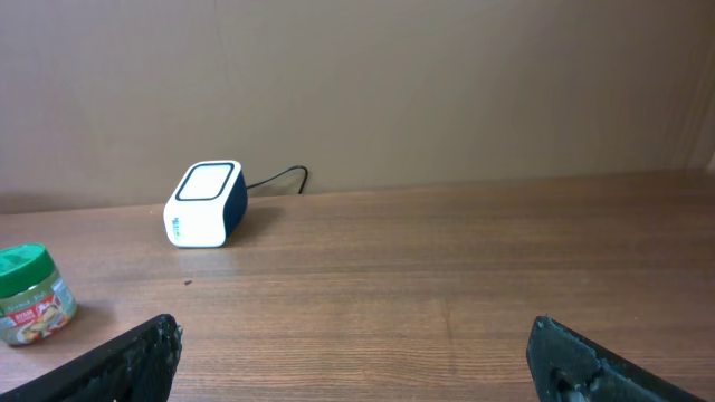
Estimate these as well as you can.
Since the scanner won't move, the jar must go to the right in the image to meet it.
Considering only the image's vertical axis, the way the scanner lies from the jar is up.
